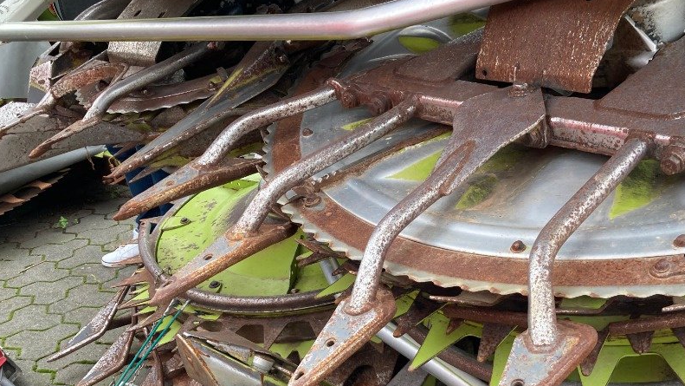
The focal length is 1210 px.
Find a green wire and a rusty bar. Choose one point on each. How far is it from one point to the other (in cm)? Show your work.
Green wire: at (127, 372), depth: about 276.2 cm
Rusty bar: at (565, 232), depth: about 176.7 cm
Offset in the image plane: about 92.4 cm
Depth offset = 276.2 - 176.7 = 99.5 cm
Distance = sqrt(offset in the image plane^2 + depth offset^2) = sqrt(92.4^2 + 99.5^2) = 135.8 cm
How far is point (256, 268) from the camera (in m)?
2.756
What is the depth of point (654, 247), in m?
1.835
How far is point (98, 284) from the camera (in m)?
3.759
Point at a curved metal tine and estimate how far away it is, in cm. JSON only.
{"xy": [545, 329], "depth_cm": 170.2}
